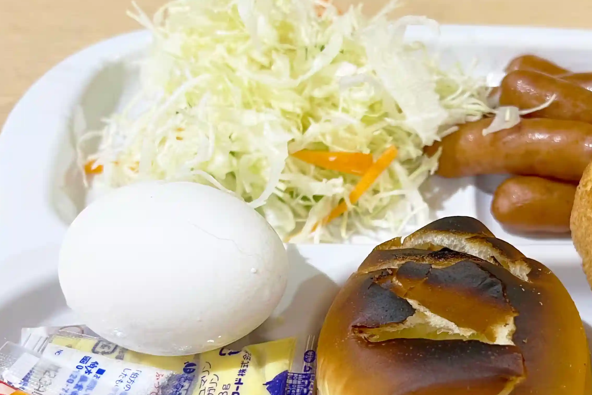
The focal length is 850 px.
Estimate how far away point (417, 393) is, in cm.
18.9
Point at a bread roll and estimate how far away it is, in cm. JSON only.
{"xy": [455, 377], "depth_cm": 18.9}
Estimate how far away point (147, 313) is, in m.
0.204
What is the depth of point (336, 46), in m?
0.276
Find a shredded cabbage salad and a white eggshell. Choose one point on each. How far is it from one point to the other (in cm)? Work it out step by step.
Shredded cabbage salad: pixel (285, 105), depth ≈ 26.9 cm
White eggshell: pixel (172, 268), depth ≈ 20.4 cm
Gap in the image plane ≈ 5.5 cm
Depth gap = 26.9 − 20.4 = 6.5 cm
Total distance = √(gap in the image plane² + depth gap²) = √(5.5² + 6.5²) = 8.5 cm
